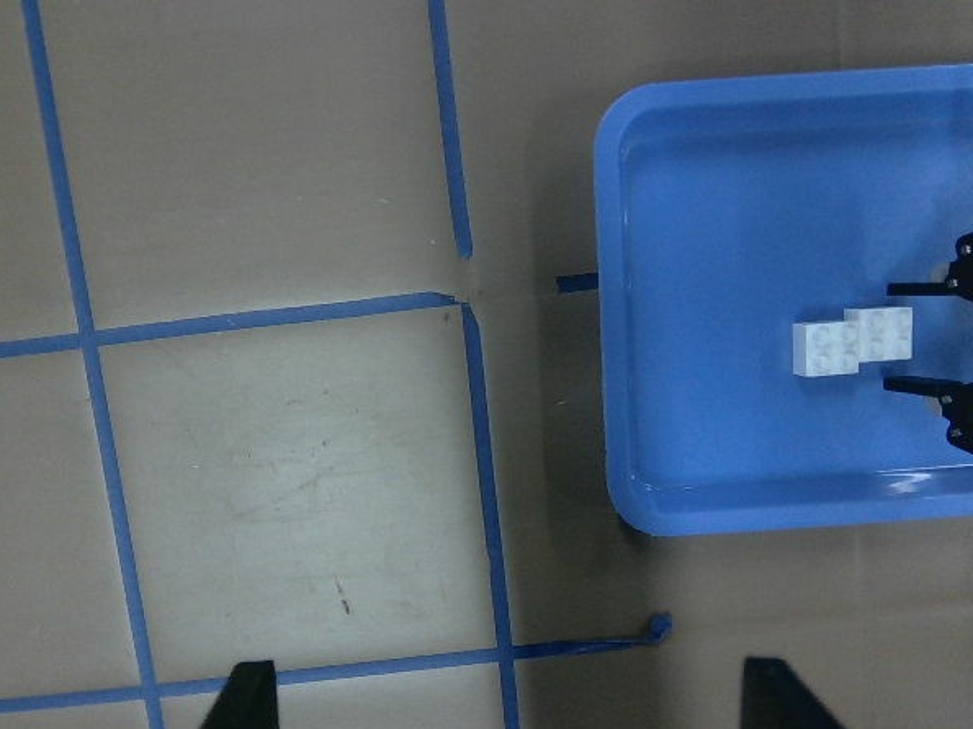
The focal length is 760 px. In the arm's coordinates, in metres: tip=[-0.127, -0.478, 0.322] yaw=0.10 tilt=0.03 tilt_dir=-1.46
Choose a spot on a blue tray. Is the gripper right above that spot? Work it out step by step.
Blue tray: pixel (764, 203)
Where the gripper would land: (473, 413)
Error right in the picture ≈ 0.182 m
Error up in the picture ≈ 0.129 m
Picture right, in the arm's axes = (cos(yaw), sin(yaw)) = (cos(0.10), sin(0.10)) = (0.995, 0.100)
Picture up, in the arm's axes = (-sin(yaw), cos(yaw)) = (-0.100, 0.995)
Move = error right * picture right + error up * picture up = 0.182 * (0.995, 0.100) + 0.129 * (-0.100, 0.995) = (0.168, 0.147) m
Goal = tip + move = (-0.127, -0.478) + (0.168, 0.147) = (0.041, -0.331) m
Length of the move = sqrt(0.168^2 + 0.147^2) = 0.223 m
Lined up (within 0.02 m)? 0.223 >= 0.02, so no
